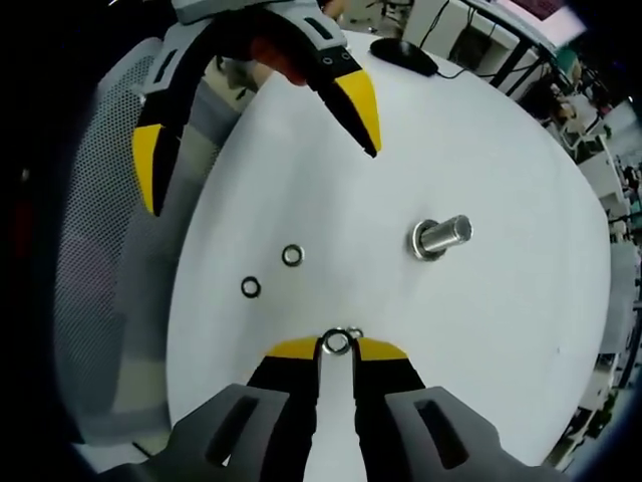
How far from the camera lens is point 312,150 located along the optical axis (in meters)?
0.197

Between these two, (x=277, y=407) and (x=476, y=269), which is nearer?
(x=277, y=407)

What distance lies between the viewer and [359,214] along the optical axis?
188 mm

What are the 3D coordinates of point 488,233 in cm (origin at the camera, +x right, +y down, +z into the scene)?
(17.9, -1.4, 18.9)

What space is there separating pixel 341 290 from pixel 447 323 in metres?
0.112

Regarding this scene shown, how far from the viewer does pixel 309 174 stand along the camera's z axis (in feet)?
0.634

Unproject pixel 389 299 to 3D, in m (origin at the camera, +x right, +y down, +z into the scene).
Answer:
(0.054, 0.047, 0.177)

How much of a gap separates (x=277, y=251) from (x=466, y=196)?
0.677 feet

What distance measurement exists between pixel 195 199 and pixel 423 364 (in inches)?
11.62

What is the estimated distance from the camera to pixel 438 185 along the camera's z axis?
19.5 cm

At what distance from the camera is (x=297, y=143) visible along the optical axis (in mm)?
199

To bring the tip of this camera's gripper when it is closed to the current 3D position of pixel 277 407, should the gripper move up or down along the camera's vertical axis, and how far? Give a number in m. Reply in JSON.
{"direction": "up", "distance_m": 0.016}

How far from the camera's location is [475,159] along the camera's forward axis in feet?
0.666

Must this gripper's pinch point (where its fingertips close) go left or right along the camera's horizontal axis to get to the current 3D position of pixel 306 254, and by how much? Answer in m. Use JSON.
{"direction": "left", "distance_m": 0.022}

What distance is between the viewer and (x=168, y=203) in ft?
0.568

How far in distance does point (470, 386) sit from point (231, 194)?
336 millimetres

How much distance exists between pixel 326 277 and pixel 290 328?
0.055 meters

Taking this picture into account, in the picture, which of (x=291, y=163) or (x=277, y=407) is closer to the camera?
(x=277, y=407)

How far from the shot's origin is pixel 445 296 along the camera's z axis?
0.586 ft

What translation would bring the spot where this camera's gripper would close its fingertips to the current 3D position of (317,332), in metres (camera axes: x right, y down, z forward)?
(-0.013, 0.013, 0.047)

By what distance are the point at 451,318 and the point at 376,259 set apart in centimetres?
10.0

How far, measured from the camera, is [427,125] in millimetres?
207

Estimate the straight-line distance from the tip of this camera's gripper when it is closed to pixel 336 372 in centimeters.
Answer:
6.6

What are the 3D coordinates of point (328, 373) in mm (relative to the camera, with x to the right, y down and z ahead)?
(1, 113, 167)

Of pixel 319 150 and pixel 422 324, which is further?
pixel 319 150
